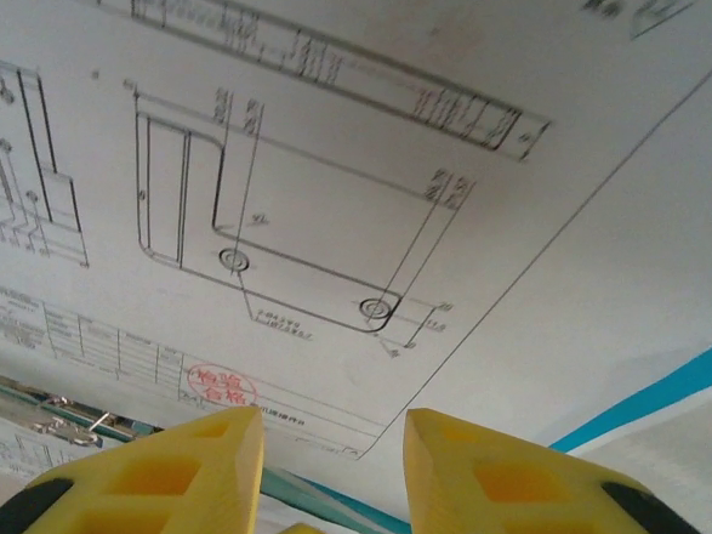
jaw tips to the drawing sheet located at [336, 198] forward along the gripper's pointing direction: 2.3 centimeters
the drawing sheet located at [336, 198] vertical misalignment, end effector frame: up 4.0 centimeters
